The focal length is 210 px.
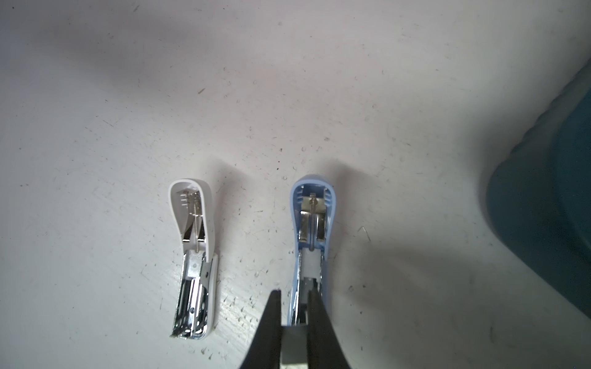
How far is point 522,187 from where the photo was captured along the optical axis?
0.113m

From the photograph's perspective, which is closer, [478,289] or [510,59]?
[478,289]

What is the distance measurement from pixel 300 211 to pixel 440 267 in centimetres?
10.7

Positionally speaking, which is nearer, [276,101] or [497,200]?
[497,200]

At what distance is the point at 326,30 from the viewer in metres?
0.209

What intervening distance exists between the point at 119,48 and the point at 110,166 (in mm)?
140

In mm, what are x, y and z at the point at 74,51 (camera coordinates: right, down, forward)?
(-268, -148, 252)

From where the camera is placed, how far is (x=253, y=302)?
0.520ft

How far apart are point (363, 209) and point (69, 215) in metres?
0.272

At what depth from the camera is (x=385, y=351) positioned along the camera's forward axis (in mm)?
139

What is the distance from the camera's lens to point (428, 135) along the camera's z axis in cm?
17.0

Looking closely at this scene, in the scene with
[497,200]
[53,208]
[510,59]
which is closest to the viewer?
[497,200]

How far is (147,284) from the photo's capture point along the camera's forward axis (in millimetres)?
172

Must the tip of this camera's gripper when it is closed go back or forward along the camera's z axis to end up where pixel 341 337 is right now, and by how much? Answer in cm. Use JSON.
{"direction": "forward", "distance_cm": 5.0}

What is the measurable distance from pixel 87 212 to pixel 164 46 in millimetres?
181

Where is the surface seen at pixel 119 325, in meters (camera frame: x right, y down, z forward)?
(-0.142, 0.109, 0.168)

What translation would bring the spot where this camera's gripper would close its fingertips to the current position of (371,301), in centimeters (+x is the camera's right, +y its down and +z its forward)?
(5.6, 3.0, 5.3)

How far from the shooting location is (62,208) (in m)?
0.201

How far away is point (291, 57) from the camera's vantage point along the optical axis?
207 mm

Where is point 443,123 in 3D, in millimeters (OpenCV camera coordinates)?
(122, -45, 170)

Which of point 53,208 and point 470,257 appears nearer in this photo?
point 470,257

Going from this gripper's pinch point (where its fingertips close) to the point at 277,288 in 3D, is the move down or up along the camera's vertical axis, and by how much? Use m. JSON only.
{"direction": "down", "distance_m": 0.026}

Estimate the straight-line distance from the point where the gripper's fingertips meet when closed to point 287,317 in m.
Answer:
0.071

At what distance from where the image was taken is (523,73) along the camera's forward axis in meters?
0.171

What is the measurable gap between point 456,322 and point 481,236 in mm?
58

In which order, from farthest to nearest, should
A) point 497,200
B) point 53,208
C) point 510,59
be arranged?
point 53,208 > point 510,59 > point 497,200

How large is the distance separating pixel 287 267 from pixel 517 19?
11.20 inches
